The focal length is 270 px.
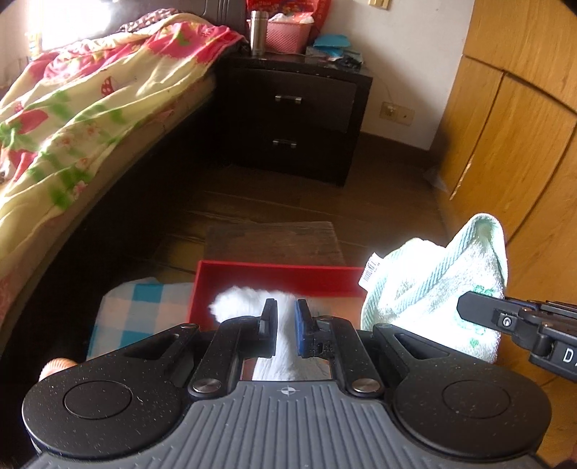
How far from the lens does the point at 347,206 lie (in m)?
1.033

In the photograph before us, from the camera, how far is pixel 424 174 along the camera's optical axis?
49.29 inches

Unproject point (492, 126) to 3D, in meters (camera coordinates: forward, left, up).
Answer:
(0.673, -0.709, 0.405)

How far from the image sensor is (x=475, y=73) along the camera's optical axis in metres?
0.739

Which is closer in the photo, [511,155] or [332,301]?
[332,301]

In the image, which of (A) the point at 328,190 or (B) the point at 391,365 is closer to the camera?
(B) the point at 391,365

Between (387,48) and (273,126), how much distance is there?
68.1cm

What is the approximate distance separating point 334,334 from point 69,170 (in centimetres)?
49.3

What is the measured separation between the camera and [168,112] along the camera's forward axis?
592 mm

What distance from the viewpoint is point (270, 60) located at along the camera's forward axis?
2.500ft

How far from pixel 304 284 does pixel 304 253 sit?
0.115m

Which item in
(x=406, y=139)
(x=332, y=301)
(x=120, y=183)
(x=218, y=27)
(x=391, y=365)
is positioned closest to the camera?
(x=391, y=365)

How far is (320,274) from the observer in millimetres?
402

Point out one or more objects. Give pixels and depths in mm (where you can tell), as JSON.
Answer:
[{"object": "red box", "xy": [274, 277], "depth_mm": 404}, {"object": "white towel", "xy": [246, 304]}, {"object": "blue-check cloth", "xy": [140, 306], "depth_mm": 388}]

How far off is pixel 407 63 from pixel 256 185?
36.15 inches

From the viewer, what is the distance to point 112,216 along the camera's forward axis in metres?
0.520

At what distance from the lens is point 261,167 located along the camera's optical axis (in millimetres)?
1102

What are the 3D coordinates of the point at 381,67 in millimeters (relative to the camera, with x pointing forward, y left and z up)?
(1013, -435, 820)
